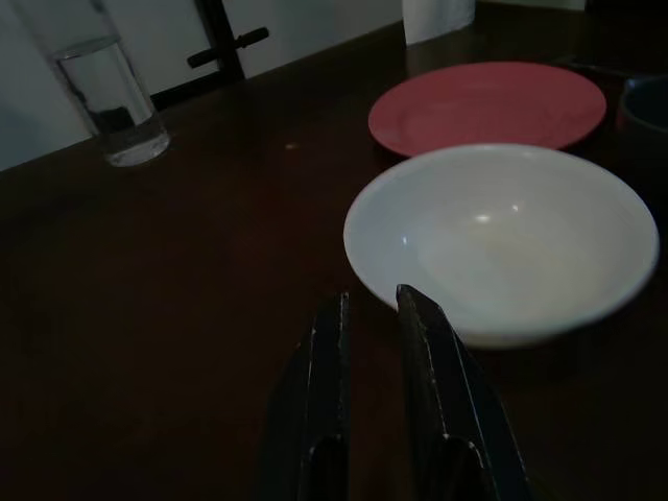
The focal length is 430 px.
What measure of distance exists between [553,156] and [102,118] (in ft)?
1.453

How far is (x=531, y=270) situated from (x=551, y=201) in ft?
0.155

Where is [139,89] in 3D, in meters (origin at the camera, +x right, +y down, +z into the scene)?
(-0.215, -0.174, 0.459)

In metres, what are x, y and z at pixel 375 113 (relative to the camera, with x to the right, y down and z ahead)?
(0.039, -0.140, 0.437)

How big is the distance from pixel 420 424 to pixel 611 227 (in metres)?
0.208

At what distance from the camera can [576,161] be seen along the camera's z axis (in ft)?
0.817

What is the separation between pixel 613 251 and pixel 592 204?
0.034 m

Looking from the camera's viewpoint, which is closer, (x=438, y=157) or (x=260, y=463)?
(x=260, y=463)

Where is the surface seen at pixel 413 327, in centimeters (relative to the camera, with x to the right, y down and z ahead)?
(1.5, 1.6, 8.6)

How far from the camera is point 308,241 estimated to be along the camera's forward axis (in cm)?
31.7

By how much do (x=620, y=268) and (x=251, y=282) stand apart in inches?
8.58

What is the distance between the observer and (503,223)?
0.876 ft

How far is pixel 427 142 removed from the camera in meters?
0.394

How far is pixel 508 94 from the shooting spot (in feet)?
1.440

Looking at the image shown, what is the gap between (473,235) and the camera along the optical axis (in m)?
0.267

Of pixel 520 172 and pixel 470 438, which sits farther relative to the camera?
pixel 520 172

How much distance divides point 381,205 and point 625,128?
0.535 ft

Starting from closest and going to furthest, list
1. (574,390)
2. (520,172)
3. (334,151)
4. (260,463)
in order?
(260,463) < (574,390) < (520,172) < (334,151)

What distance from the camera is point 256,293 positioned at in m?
0.286

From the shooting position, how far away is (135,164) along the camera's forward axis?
0.492 meters

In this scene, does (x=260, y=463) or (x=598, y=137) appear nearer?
(x=260, y=463)

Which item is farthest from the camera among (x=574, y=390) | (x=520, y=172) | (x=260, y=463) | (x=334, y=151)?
(x=334, y=151)

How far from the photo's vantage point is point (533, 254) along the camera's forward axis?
0.248 m
